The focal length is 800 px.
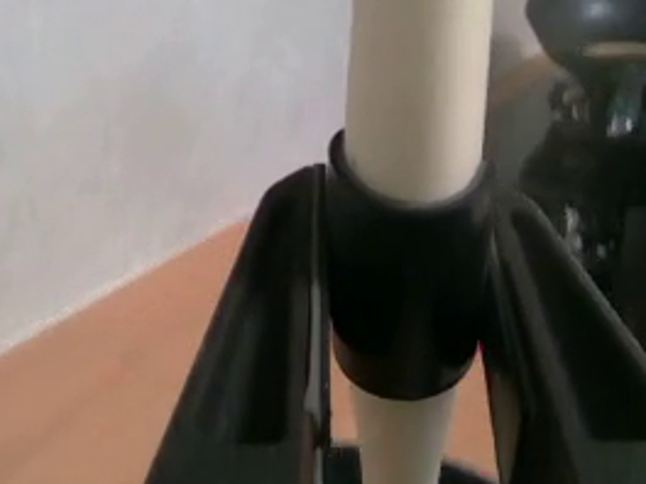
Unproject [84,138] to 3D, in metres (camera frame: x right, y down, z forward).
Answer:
(-0.201, -0.088, 0.674)

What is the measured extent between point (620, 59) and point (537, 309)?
89.8cm

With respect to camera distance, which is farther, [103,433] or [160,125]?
[160,125]

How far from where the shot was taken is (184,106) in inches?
29.92

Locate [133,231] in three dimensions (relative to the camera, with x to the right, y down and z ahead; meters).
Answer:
(-0.177, -0.010, 0.747)

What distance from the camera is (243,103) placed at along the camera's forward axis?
2.707ft

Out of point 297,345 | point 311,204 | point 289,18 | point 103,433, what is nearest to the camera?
point 297,345

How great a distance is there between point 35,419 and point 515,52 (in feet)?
2.89

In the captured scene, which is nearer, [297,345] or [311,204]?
[297,345]

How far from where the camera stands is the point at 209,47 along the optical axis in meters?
0.76

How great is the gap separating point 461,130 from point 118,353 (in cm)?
58.5

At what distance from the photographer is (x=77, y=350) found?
2.104ft

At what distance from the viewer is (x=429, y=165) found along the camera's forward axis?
9.0cm

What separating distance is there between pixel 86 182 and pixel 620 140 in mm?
557

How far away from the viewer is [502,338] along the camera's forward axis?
0.09 metres

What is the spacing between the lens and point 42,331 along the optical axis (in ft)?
2.21

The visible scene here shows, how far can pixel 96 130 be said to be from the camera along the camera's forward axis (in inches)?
26.81

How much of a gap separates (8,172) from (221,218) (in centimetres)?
26.3

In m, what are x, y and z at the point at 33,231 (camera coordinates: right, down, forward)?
(-0.238, -0.009, 0.657)

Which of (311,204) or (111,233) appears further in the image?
(111,233)

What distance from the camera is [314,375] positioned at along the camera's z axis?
0.281 ft

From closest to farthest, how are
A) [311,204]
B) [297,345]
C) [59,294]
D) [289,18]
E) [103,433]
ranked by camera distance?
1. [297,345]
2. [311,204]
3. [103,433]
4. [59,294]
5. [289,18]

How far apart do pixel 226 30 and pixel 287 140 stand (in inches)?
6.54
